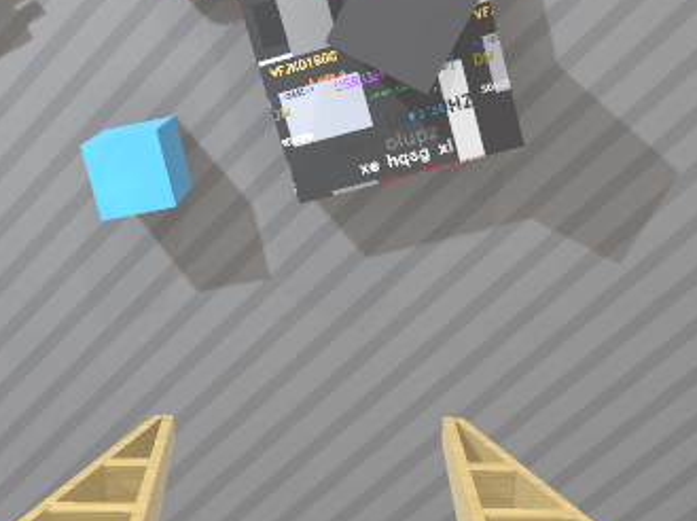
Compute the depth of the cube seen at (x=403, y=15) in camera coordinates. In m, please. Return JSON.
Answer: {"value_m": 0.402}
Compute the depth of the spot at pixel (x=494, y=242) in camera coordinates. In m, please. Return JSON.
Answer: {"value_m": 0.532}
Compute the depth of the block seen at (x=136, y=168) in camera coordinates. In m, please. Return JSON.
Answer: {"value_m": 0.477}
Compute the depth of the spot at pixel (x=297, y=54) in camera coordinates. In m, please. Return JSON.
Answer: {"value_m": 0.464}
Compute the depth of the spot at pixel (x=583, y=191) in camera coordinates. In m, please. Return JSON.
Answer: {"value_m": 0.519}
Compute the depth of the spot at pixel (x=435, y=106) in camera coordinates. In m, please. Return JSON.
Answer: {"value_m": 0.471}
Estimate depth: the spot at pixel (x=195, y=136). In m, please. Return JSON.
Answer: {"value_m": 0.516}
